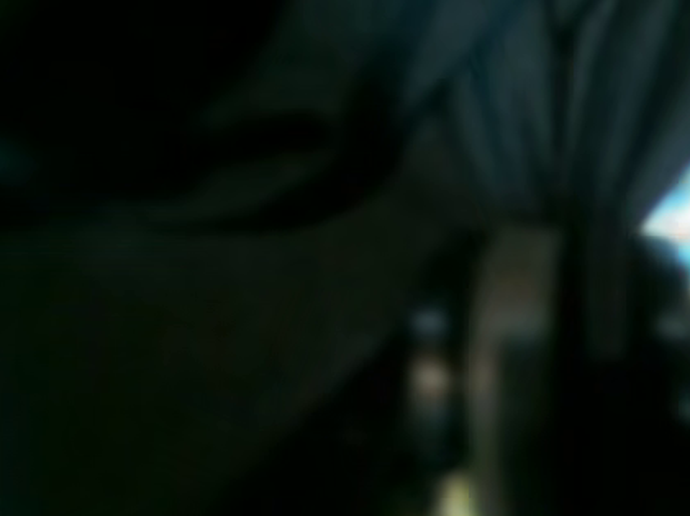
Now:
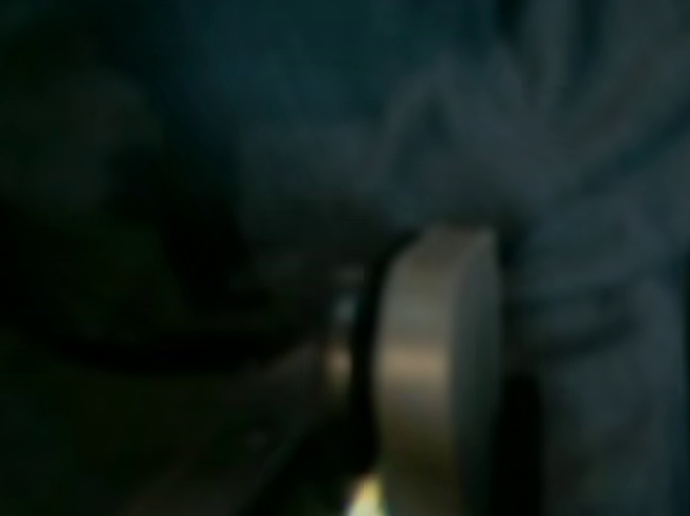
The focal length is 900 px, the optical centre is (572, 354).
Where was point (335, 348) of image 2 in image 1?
on the gripper
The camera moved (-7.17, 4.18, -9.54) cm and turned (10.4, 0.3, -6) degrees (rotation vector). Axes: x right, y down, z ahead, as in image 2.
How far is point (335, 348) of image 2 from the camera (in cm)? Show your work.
In image 1: it moves with the camera, so can't triangulate
Depth ≈ 9.1 cm
